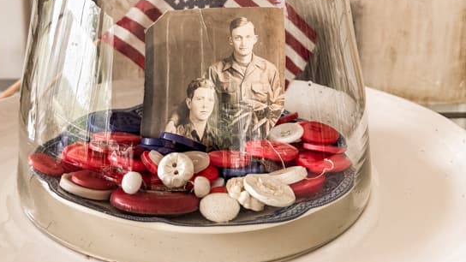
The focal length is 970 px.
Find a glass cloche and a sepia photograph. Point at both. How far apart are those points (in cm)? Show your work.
Glass cloche: pixel (193, 68), depth ≈ 51.4 cm
Sepia photograph: pixel (214, 75), depth ≈ 50.3 cm
Gap across the image ≈ 1.2 cm
Depth gap = 51.4 − 50.3 = 1.1 cm
Straight-line distance = √(gap across the image² + depth gap²) = √(1.2² + 1.1²) = 1.6 cm
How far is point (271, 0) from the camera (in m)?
0.520
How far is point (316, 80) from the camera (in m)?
0.523
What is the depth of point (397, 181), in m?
0.521
